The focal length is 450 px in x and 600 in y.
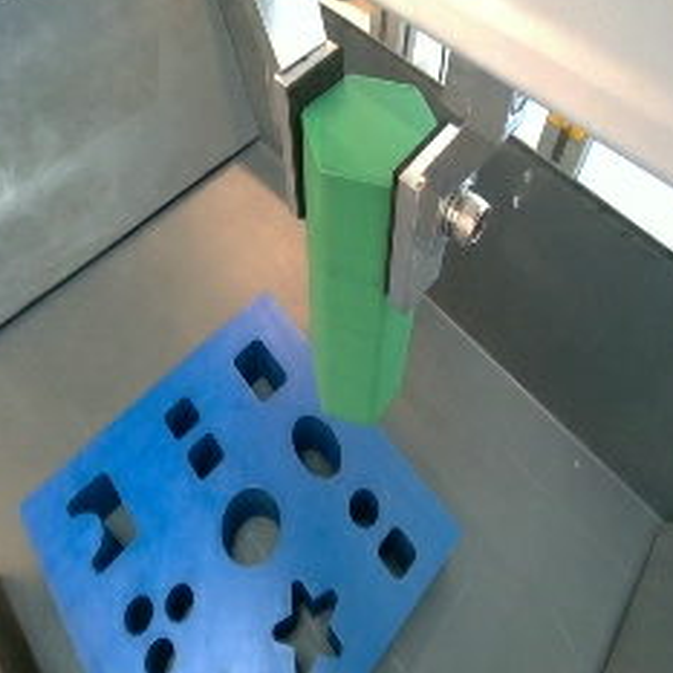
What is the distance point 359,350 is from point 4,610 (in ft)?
1.051

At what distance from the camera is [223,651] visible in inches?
11.16

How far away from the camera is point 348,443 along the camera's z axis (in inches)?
13.69

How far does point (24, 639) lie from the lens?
31.8cm

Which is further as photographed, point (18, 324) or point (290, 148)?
point (18, 324)

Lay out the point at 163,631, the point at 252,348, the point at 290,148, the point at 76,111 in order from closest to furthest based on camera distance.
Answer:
the point at 290,148 < the point at 163,631 < the point at 252,348 < the point at 76,111

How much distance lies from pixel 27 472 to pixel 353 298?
36.3 cm

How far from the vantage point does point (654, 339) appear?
31.7cm

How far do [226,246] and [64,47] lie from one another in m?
0.199

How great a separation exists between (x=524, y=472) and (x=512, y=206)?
175mm

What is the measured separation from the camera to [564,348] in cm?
37.6

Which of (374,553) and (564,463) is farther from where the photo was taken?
(564,463)

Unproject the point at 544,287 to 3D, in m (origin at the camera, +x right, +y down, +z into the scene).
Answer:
(0.168, -0.030, 0.363)

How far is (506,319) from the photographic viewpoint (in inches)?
16.03

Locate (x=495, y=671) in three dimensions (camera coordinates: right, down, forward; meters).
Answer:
(0.116, 0.184, 0.329)

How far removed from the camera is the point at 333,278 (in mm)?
141

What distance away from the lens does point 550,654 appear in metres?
0.336

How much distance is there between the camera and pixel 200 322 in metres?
0.445

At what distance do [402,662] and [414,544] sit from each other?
7.1 centimetres

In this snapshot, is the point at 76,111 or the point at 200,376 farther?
the point at 76,111

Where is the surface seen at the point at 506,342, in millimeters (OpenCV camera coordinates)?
(159, 4, 420)

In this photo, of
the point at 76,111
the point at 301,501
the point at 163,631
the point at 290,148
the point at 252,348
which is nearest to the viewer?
the point at 290,148

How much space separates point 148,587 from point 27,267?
286mm
